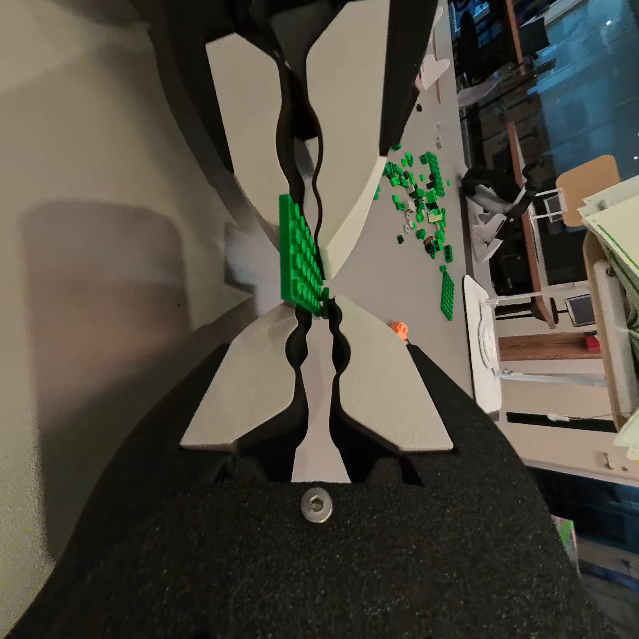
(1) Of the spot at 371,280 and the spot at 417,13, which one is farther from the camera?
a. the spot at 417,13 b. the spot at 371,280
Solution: b
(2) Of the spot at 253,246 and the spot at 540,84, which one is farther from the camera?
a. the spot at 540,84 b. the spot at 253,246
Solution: a
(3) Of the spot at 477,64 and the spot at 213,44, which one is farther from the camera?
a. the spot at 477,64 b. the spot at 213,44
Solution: a
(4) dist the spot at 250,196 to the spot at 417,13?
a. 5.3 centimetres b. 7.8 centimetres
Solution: b
